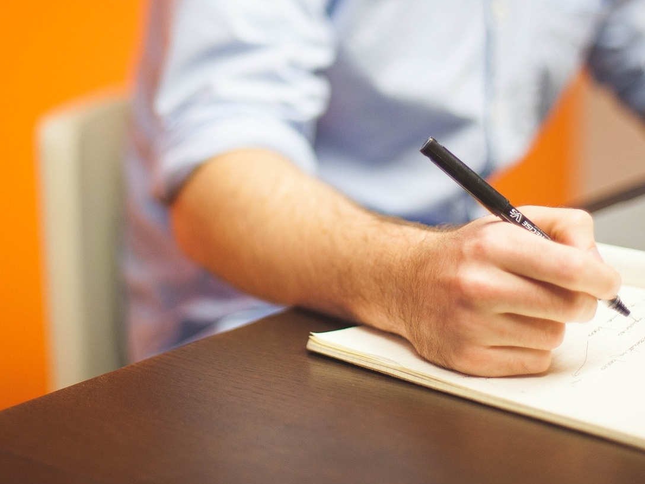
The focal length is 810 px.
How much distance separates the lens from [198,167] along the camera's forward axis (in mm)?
685

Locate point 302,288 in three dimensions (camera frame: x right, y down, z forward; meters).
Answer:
(-0.01, 0.03, 0.58)

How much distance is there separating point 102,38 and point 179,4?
84cm

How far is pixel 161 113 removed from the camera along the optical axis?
0.74 m

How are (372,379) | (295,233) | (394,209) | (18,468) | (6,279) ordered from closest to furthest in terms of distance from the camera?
(18,468) < (372,379) < (295,233) < (394,209) < (6,279)

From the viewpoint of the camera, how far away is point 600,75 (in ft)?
4.17

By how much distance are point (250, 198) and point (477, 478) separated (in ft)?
1.08

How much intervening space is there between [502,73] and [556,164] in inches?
71.1

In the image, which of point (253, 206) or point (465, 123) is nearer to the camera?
point (253, 206)

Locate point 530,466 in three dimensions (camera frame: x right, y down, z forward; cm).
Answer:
(9, 10, 37)

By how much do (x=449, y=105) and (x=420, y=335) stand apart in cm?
53

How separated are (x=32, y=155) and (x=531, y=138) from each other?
0.89 metres

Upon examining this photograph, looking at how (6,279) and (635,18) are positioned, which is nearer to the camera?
(635,18)

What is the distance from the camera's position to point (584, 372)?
0.45 metres

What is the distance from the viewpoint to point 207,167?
2.22 ft

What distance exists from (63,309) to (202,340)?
1.29 ft

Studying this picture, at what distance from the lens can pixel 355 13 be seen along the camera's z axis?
877 millimetres

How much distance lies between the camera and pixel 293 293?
59 cm

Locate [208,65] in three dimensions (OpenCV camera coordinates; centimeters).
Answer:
(-11, -16, 74)

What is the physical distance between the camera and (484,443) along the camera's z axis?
0.39 metres

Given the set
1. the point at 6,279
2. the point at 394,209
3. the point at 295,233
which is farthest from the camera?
the point at 6,279

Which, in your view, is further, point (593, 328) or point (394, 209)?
point (394, 209)

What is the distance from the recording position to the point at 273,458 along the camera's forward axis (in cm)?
38
